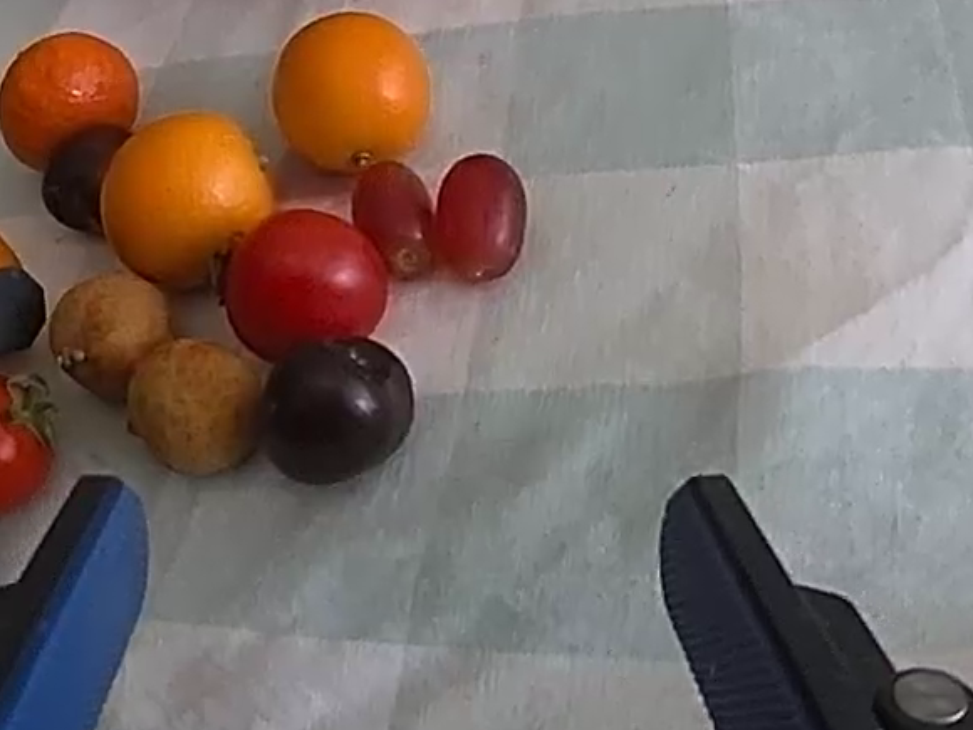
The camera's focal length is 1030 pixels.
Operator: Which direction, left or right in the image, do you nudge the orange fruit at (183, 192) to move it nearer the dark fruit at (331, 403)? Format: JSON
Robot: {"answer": "right"}
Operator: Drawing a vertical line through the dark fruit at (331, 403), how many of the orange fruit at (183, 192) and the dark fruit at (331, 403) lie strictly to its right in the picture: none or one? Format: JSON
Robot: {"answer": "none"}
